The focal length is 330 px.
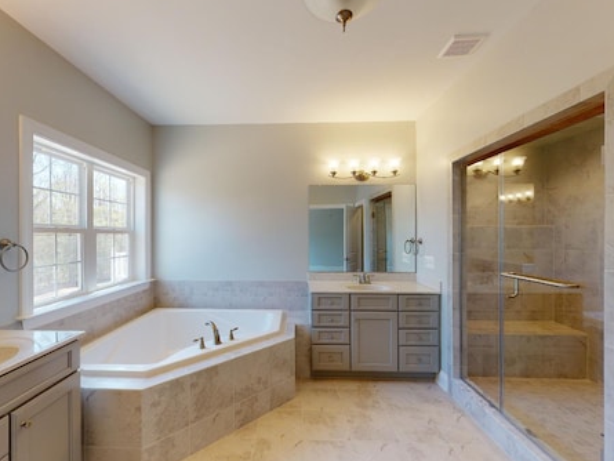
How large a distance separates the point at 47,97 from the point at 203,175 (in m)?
1.61

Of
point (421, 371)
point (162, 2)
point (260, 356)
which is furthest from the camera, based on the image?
point (421, 371)

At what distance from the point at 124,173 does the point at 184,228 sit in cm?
80

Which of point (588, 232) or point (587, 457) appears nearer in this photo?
point (587, 457)

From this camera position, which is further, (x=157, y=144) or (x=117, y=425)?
(x=157, y=144)

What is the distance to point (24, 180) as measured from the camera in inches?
71.9

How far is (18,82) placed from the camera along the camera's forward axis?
5.94ft

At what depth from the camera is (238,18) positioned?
1851 mm

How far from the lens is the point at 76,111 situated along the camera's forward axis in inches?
90.8

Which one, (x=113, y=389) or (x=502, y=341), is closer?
(x=113, y=389)

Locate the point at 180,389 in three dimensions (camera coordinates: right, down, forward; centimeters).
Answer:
(-76, 95, 191)

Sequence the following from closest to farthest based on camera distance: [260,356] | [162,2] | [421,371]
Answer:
[162,2]
[260,356]
[421,371]

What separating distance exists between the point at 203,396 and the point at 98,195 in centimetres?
202

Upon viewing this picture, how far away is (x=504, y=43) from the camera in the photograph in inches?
84.2

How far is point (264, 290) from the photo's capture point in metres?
3.53

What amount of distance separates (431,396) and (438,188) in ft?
5.88

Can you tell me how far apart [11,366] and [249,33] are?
204cm

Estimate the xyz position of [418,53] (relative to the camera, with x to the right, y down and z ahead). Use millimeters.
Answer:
(732, -1180, 2300)

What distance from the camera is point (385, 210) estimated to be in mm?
3649

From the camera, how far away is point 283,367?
2.59 m

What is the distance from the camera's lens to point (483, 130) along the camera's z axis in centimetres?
237

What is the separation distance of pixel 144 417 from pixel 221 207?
2.19 meters

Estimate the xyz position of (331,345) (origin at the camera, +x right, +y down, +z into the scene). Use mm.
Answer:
(212, 1056, 3045)
